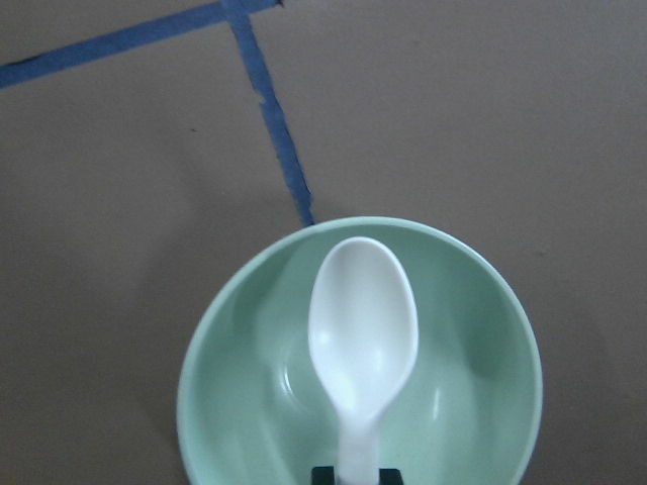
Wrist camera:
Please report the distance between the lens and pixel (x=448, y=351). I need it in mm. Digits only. 215
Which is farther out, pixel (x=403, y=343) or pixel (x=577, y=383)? pixel (x=577, y=383)
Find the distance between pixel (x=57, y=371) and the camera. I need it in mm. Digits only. 213
